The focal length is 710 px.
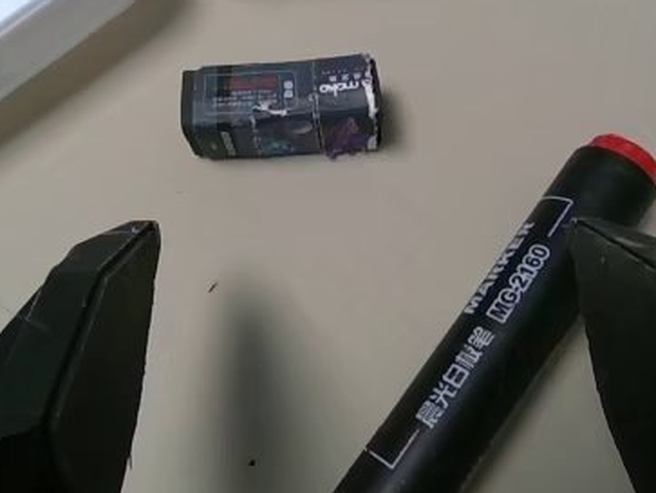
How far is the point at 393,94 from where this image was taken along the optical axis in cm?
16.2

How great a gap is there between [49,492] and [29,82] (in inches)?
4.60

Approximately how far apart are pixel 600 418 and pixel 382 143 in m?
0.07

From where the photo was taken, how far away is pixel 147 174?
157mm

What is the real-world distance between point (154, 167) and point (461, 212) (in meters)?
0.07

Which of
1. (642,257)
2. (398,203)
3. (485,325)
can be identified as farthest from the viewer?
(398,203)

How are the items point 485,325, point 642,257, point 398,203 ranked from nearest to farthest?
point 642,257, point 485,325, point 398,203

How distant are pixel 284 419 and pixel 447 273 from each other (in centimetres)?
4.4

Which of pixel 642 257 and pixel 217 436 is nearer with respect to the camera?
pixel 642 257

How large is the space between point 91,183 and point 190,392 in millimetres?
52

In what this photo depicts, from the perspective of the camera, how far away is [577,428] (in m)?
0.14

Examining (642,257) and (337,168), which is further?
(337,168)

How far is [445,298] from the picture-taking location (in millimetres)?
146

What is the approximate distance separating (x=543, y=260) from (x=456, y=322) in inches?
0.78

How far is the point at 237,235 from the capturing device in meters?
0.15

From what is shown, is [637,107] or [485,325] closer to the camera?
[485,325]

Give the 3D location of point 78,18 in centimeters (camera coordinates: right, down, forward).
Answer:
(-5.7, -5.2, 15.9)

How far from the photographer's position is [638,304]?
9.9cm

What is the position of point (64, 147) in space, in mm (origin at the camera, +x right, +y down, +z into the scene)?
(-60, -23, 159)

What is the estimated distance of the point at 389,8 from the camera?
6.65 inches

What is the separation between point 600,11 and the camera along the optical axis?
0.546 feet

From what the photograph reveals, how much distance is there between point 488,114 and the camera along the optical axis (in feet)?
0.52

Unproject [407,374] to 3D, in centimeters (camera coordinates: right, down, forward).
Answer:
(1.5, 2.5, 14.2)
